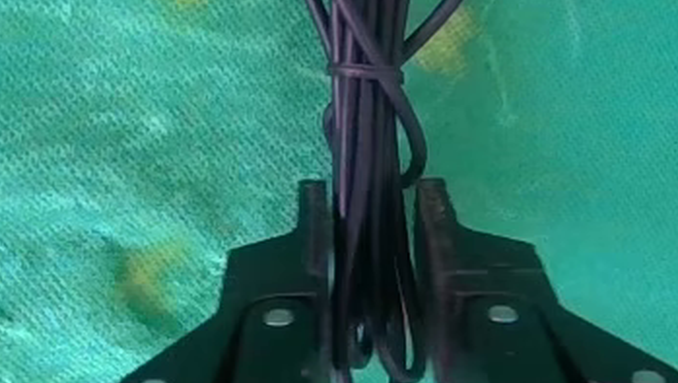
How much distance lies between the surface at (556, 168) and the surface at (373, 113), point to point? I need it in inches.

It's about 2.5 inches.

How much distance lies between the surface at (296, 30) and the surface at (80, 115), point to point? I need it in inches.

It's about 1.7 inches.

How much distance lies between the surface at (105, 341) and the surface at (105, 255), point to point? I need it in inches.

It's about 0.7 inches.

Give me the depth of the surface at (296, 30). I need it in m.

0.163 meters from the camera.

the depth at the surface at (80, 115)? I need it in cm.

Its depth is about 15.4 centimeters.

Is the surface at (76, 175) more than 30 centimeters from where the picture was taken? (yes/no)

No.

